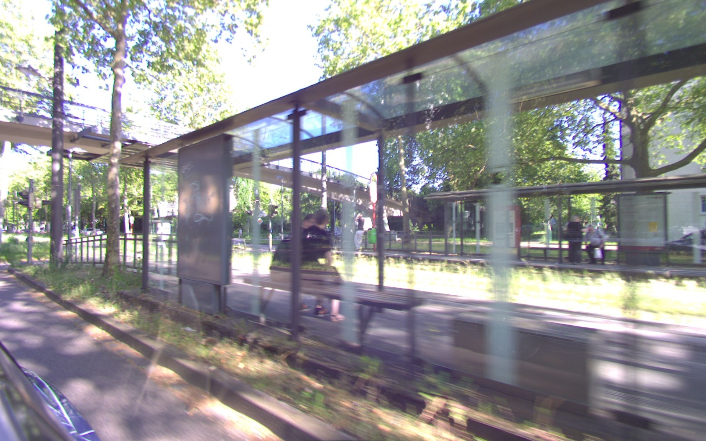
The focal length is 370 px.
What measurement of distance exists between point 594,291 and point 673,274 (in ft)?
9.36

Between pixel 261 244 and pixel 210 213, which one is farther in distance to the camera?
pixel 210 213

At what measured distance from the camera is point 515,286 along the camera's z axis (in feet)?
27.0

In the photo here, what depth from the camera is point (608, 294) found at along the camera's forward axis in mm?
6992

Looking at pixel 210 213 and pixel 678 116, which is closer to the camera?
pixel 210 213

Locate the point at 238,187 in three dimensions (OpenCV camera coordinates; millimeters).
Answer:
(-1391, -386, 4674)

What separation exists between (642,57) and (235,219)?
156 inches

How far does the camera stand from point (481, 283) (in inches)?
339

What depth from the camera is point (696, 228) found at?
10752mm

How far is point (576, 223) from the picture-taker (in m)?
11.4

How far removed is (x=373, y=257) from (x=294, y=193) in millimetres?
11483

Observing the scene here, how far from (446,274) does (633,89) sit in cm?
800

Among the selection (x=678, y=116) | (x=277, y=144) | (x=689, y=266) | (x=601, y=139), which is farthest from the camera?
(x=678, y=116)

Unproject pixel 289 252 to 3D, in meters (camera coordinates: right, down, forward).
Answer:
(-0.67, 0.38, 4.25)

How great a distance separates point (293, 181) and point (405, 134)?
54.8 inches

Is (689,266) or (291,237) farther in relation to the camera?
(689,266)

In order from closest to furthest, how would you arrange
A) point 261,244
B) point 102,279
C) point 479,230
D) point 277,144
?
point 261,244
point 277,144
point 102,279
point 479,230

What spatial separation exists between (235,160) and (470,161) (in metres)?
20.6

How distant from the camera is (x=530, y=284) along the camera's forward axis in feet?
26.7

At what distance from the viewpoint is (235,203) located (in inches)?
177

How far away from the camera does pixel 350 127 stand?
327cm

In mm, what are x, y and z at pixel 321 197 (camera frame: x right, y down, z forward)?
(-254, -199, 3526)

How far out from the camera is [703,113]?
1633 centimetres
